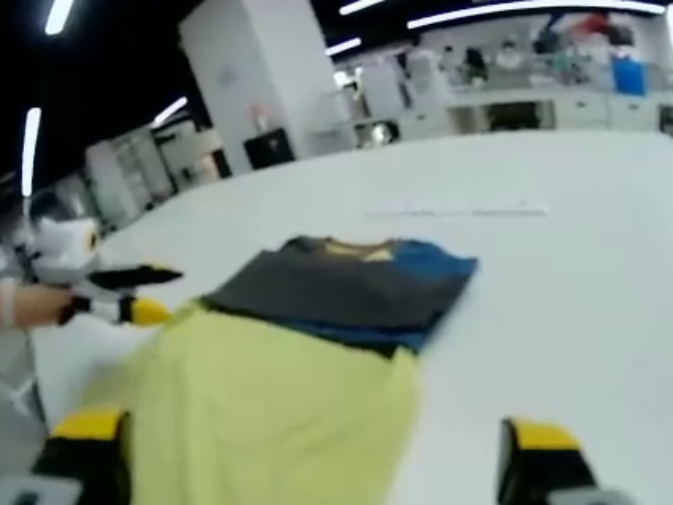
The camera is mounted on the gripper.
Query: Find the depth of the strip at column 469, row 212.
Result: Estimated at 0.459 m.
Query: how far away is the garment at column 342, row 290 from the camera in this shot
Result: 0.353 m from the camera.
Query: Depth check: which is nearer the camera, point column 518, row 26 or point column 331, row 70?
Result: That's point column 331, row 70.
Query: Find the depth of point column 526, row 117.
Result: The camera is 2.579 m from point column 526, row 117.
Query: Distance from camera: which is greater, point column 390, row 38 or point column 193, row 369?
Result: It would be point column 390, row 38.
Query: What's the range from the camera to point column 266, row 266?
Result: Maybe 0.469 m.
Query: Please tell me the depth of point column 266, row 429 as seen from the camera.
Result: Roughly 0.219 m from the viewpoint.
